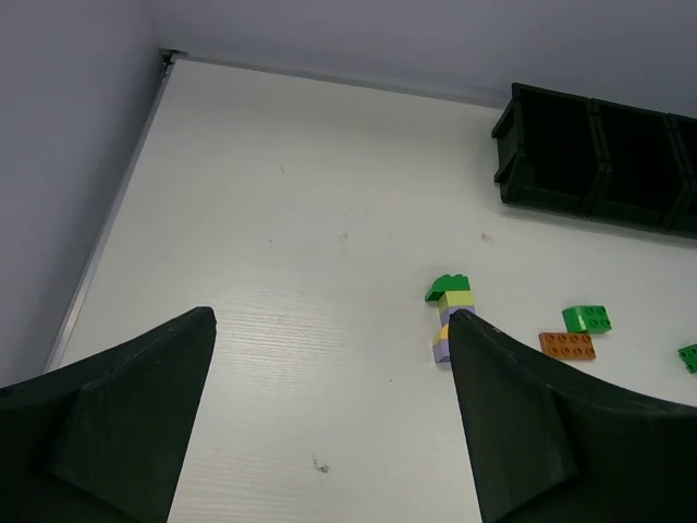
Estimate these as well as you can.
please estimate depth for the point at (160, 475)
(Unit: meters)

about 0.107 m

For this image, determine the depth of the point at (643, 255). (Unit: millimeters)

about 590 mm

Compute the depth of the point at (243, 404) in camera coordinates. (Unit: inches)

about 17.3 in

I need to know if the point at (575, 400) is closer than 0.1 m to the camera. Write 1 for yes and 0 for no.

1

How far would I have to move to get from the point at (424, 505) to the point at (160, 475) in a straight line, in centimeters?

about 38.0 cm

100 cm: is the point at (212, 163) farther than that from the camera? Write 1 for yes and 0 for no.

0

